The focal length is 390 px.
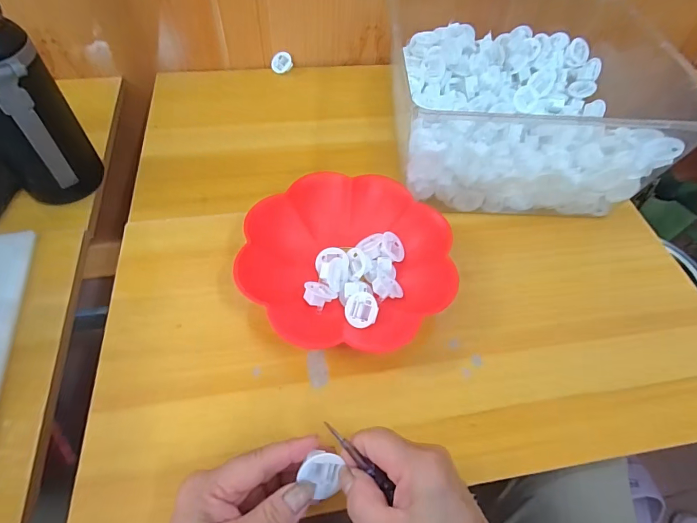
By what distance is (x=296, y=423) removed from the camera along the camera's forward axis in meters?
0.325

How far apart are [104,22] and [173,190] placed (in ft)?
0.970

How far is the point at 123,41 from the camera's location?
22.14 inches

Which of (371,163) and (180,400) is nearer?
(180,400)

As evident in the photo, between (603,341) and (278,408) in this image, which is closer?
(278,408)

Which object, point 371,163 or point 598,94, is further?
point 598,94

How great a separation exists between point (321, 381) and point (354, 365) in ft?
0.106

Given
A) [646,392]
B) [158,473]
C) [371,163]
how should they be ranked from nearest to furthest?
1. [158,473]
2. [646,392]
3. [371,163]

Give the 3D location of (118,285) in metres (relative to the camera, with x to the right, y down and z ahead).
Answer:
(-0.223, 0.024, 0.382)

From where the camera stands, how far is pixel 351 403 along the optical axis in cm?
33.7

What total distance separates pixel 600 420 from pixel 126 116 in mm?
675

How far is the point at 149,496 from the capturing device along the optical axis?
28.6 cm

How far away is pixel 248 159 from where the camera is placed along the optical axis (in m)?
0.503

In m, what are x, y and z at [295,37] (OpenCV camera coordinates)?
(-0.080, -0.338, 0.593)

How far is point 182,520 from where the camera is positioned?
229mm

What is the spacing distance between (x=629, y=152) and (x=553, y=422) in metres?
0.284

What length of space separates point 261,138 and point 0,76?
0.858 ft

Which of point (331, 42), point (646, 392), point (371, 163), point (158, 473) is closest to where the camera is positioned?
point (158, 473)

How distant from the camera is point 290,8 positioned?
1.841 feet

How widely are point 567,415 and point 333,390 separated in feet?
0.675

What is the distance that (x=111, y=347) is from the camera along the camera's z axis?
346 millimetres

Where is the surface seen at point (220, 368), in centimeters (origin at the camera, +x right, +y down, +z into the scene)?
(-11.0, 9.2, 33.9)

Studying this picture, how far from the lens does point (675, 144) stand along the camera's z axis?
15.08 inches
